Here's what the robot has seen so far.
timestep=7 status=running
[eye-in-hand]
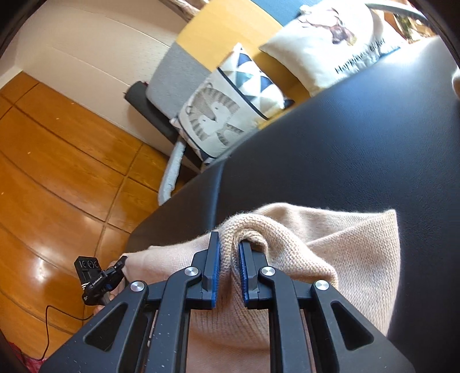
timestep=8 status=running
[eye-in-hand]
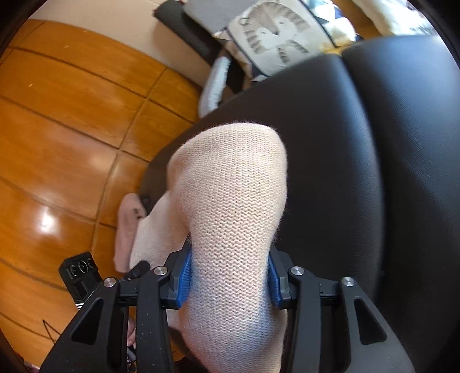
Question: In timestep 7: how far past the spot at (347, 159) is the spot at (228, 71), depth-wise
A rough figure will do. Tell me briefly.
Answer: 0.41 metres more distance.

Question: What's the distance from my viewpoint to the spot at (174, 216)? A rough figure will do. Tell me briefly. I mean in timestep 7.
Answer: 0.43 metres.

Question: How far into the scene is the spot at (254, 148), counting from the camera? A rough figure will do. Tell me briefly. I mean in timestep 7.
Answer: About 0.29 metres.

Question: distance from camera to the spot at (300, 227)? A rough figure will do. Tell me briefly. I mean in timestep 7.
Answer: 0.14 metres.

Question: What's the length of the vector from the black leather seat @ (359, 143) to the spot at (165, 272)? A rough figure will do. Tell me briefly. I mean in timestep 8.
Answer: Close to 0.20 metres.

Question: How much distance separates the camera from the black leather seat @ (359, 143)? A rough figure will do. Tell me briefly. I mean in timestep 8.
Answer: Depth: 0.14 metres.

